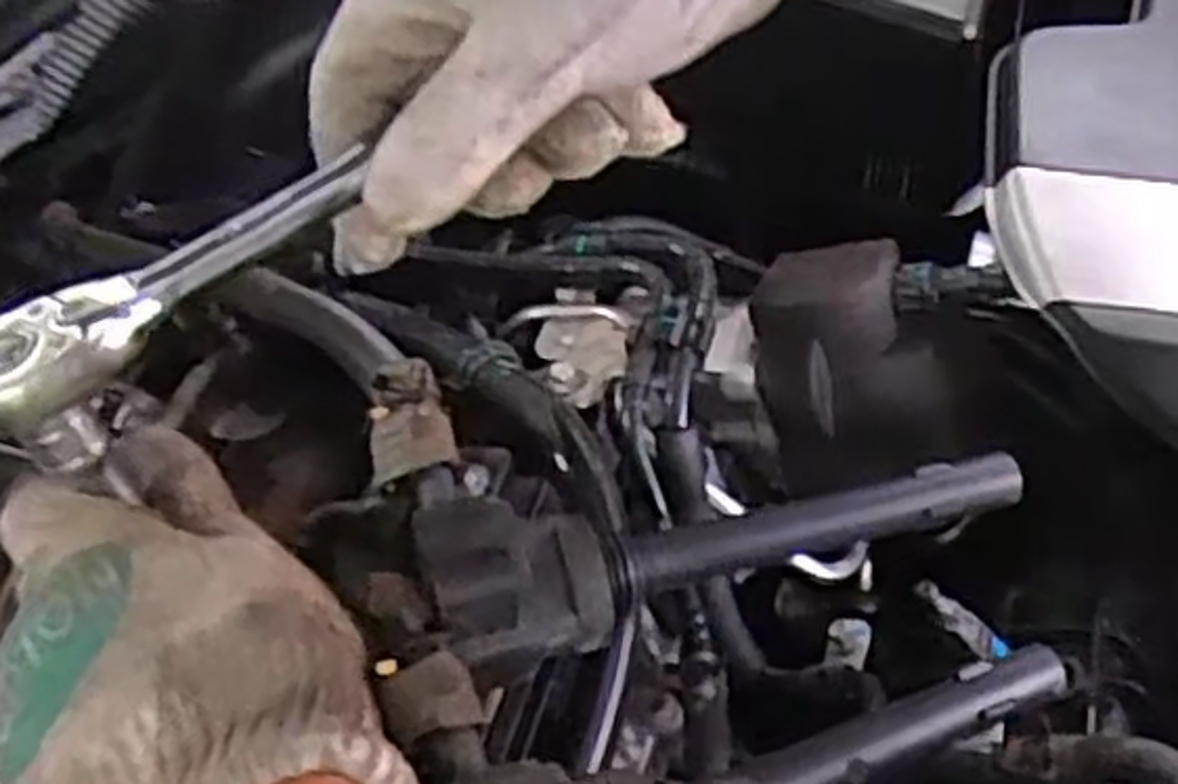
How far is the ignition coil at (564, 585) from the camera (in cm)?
38.4
